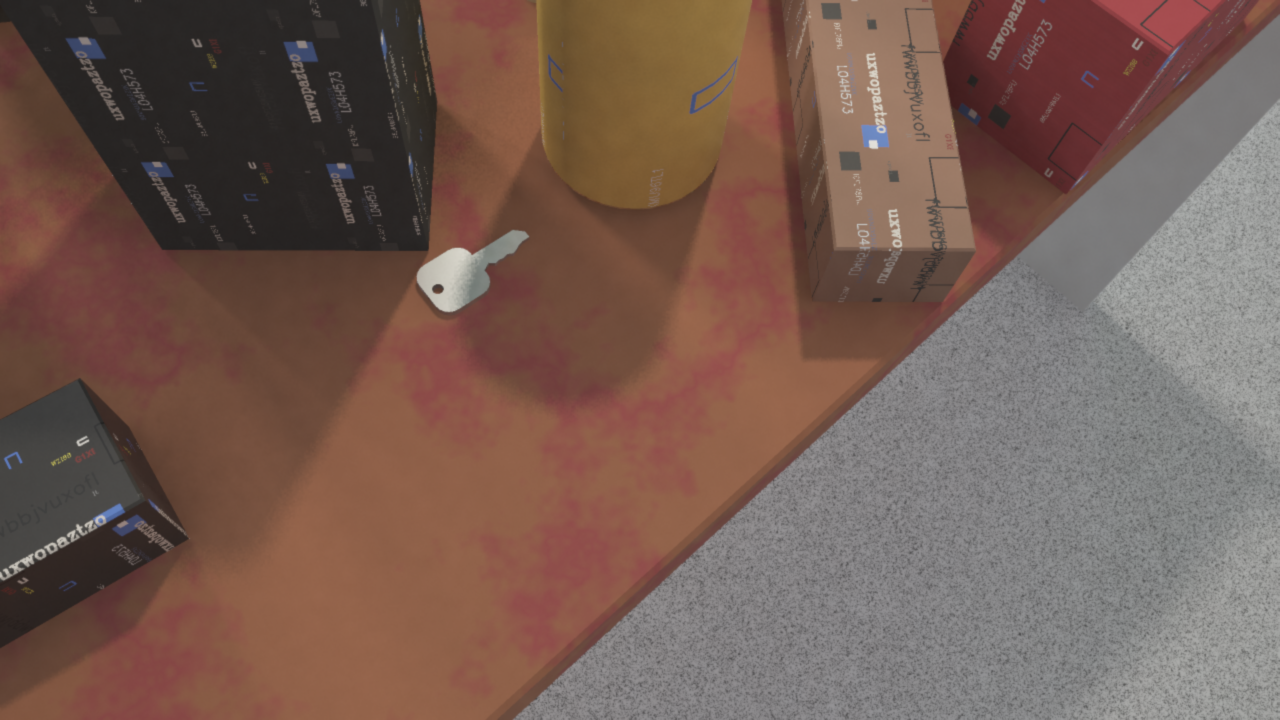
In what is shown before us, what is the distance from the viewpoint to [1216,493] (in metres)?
1.173

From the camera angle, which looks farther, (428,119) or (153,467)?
(428,119)

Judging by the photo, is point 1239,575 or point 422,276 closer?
point 422,276

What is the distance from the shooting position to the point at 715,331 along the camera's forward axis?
0.376 m

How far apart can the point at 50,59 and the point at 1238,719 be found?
116.1 cm

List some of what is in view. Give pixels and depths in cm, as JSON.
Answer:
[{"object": "key", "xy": [465, 273], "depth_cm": 37.7}]

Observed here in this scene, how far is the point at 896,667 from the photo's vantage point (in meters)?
1.077

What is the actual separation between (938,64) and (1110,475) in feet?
2.997

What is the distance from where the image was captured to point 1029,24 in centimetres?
36.9

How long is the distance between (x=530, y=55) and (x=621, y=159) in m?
0.085

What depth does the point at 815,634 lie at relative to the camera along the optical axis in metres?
1.086

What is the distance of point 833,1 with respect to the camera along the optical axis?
1.290ft

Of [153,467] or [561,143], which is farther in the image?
[561,143]

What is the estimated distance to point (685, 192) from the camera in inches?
15.38

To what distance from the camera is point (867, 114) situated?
373 mm

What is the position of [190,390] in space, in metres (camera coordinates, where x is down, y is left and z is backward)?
(0.010, 0.145, -0.356)

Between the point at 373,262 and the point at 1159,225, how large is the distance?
939 millimetres

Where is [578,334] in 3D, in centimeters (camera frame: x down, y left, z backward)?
(-0.9, 2.1, -37.3)
